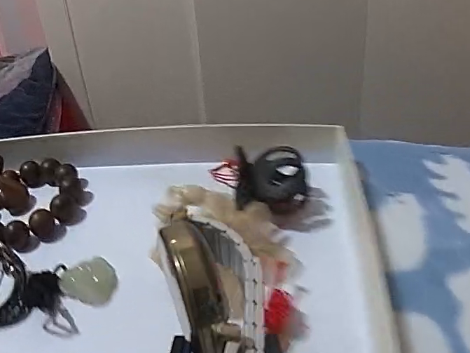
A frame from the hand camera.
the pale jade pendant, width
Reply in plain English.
A gripper closing on the pale jade pendant needs an opening of about 0.036 m.
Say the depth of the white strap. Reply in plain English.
The distance between the lens and the white strap is 0.113 m.
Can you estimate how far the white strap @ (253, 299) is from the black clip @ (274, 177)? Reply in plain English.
The black clip and the white strap sit about 0.163 m from each other.
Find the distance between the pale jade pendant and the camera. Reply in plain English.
The pale jade pendant has a depth from the camera of 0.248 m.
